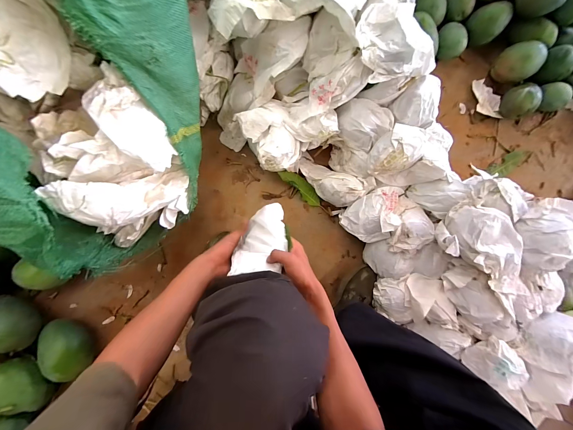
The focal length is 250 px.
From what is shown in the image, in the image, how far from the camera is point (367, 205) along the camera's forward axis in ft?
2.188

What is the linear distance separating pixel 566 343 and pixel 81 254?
109.8cm

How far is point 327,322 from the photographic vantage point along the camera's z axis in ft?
1.392

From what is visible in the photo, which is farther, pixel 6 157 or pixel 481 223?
pixel 481 223

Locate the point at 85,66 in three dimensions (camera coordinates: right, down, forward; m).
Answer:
(-0.350, -0.258, 0.432)

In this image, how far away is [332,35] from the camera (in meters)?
0.555

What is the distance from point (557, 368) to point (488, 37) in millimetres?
944

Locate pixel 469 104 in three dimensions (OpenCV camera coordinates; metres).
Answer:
(0.600, -0.363, 0.812)

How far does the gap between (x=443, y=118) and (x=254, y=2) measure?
27.49 inches

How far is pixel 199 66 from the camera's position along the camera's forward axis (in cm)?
60.1

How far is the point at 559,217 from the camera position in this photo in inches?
22.93

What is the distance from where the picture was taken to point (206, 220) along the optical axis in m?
0.693

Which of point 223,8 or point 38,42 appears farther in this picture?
point 223,8

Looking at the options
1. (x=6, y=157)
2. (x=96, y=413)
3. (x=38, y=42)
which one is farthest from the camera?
(x=38, y=42)

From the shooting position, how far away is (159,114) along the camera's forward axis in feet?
1.579

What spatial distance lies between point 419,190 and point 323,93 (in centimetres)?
35.7

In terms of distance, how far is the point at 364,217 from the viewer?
0.659m

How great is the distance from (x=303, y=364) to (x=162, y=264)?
56.1cm

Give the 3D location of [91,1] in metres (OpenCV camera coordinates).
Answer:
(-0.275, -0.301, 0.351)

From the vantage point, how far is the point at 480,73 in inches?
31.88

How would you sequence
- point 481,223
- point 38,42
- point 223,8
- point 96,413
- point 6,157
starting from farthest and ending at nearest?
point 481,223
point 223,8
point 38,42
point 6,157
point 96,413

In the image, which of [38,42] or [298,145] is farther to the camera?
[298,145]

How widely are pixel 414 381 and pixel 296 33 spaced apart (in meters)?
0.724
